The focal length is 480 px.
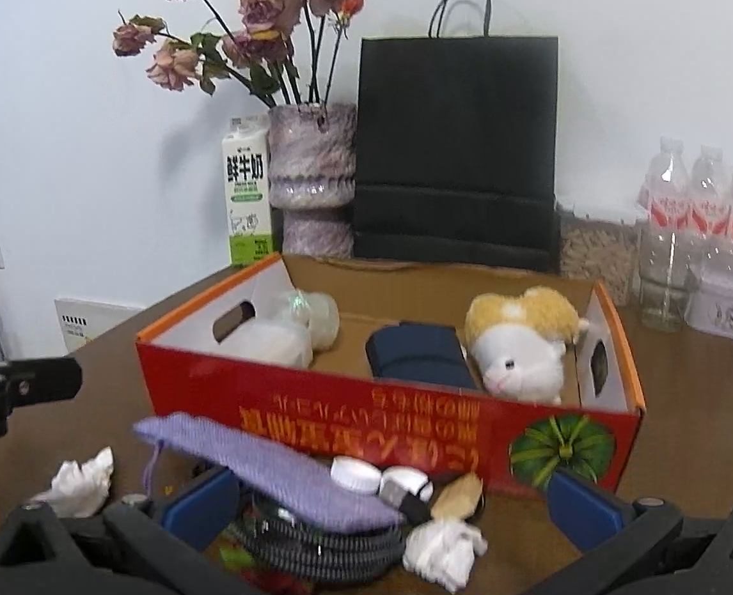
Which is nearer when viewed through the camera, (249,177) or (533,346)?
(533,346)

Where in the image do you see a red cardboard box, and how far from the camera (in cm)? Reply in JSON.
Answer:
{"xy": [394, 415], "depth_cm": 25.7}

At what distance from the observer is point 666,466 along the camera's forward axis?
26.5cm

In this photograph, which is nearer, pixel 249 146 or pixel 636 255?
pixel 636 255

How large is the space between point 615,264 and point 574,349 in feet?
0.57

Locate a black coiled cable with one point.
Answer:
[323,549]

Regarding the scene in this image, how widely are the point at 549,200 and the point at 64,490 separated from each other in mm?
548

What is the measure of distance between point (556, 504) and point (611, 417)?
0.397ft

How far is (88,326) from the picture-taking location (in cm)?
113.4

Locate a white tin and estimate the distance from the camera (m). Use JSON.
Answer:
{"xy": [726, 300], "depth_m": 0.453}

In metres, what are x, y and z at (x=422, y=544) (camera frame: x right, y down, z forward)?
(0.026, 0.116, 0.203)

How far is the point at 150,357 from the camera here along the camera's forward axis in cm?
30.8

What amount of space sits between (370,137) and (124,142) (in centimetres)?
62.6

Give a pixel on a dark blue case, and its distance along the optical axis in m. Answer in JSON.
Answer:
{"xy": [419, 358], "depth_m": 0.329}

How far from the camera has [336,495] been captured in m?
0.20

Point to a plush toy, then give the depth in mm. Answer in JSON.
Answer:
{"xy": [519, 348], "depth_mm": 342}

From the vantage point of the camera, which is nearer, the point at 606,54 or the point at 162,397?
the point at 162,397

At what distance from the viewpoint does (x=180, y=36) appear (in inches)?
30.31

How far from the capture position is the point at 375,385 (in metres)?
0.25

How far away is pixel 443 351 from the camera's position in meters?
0.34

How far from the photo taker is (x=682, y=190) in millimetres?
514

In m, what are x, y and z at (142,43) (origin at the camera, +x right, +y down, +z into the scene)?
(-0.338, -0.392, 0.587)

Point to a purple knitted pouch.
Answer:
(266, 460)
